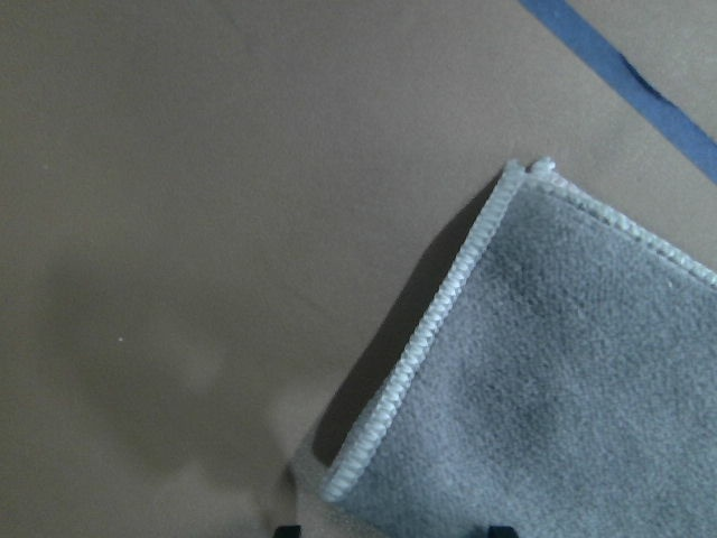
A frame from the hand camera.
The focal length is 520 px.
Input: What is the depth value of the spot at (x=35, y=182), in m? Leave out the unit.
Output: 0.144
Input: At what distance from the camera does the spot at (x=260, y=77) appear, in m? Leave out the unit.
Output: 0.149
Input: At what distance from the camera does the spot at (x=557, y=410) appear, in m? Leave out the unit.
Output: 0.158
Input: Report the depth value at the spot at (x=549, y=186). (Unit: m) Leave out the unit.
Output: 0.157
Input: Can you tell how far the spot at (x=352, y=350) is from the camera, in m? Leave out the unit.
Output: 0.158
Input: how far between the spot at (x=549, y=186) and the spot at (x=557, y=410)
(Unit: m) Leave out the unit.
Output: 0.068
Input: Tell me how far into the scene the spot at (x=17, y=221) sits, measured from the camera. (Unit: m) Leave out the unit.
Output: 0.144
